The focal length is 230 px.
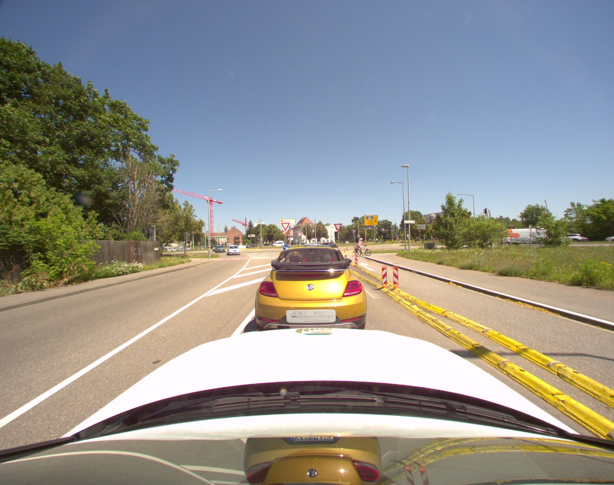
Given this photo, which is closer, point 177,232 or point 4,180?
point 4,180

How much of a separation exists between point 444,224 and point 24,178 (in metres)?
30.1

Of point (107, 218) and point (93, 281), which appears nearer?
point (93, 281)

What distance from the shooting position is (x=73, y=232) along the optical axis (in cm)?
1049

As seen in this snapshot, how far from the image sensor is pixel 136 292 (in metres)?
8.39

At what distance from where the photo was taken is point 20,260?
8.99 metres

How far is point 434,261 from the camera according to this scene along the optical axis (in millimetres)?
13804

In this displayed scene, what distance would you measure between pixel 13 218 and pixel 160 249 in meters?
9.20

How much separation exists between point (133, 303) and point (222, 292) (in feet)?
7.79

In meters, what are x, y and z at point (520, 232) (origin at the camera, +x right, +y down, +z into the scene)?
(28.46, -1.11, 31.25)

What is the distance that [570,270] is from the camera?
7.53 metres

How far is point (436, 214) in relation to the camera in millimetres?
23690

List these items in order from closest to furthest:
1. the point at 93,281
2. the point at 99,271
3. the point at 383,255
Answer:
the point at 93,281
the point at 99,271
the point at 383,255

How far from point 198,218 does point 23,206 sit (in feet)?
83.8

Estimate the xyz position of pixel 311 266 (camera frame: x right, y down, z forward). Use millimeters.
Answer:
(2, 430, 3938)

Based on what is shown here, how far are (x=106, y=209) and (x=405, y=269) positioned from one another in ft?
68.0

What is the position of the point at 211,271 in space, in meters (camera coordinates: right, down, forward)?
(-6.25, 1.86, 14.34)

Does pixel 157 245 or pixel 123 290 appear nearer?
pixel 123 290

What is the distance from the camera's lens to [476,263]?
10.5 meters

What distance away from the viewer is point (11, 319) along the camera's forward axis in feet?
18.0

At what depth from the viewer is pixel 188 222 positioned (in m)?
37.0

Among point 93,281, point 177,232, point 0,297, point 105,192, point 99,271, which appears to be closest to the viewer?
point 0,297

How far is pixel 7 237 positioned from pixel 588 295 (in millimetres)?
18042
